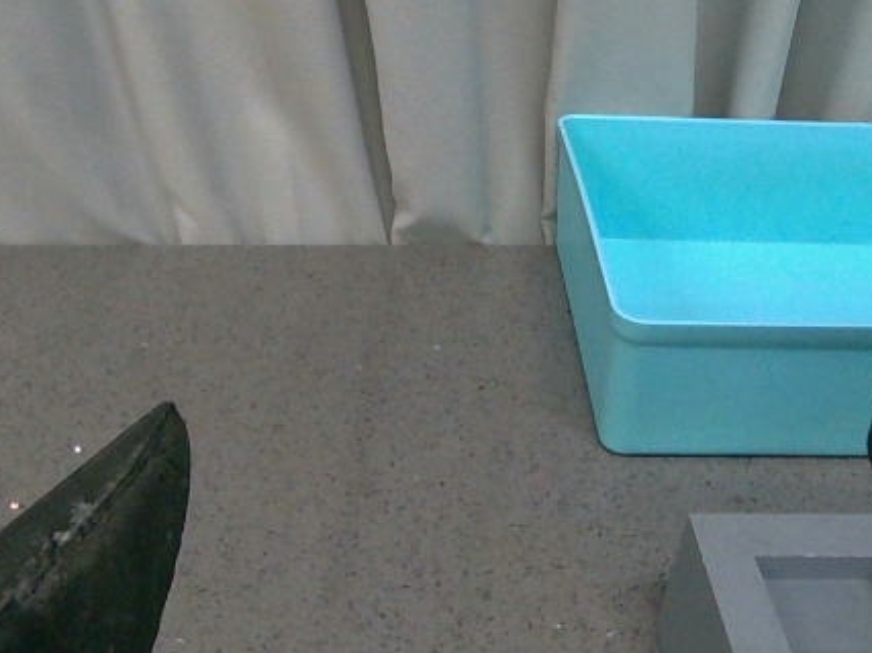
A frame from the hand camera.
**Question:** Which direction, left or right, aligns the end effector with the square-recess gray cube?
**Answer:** right

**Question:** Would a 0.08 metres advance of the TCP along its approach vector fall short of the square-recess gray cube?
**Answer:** yep

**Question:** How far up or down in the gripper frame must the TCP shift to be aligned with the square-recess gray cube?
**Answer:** down by 0.191 metres

